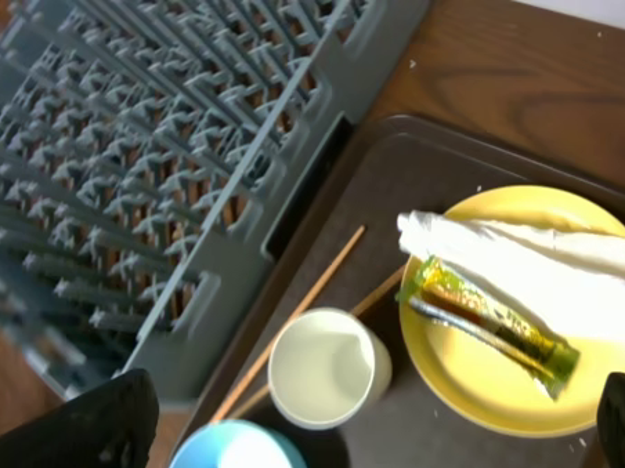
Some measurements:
Moving straight along its axis, the tool tip reaches the level of the yellow plate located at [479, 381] after 20 centimetres.
Along the gripper's own axes, the light blue bowl located at [232, 447] is offset from the fingertips by 12 centimetres left, 24 centimetres down and 20 centimetres forward.
To line the gripper up with the yellow plate, it needs to move 8 centimetres right.
The TCP must translate sideways to align with the napkin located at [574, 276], by 15 centimetres right.
To center on the white bowl located at [328, 361], the arm must translate left.
